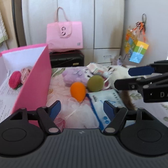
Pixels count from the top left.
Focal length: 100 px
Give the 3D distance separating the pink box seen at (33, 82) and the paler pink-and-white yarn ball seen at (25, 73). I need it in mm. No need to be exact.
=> 127 mm
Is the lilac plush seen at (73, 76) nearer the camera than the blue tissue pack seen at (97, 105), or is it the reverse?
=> the blue tissue pack
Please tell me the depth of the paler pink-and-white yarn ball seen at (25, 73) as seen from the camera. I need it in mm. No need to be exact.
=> 252 mm
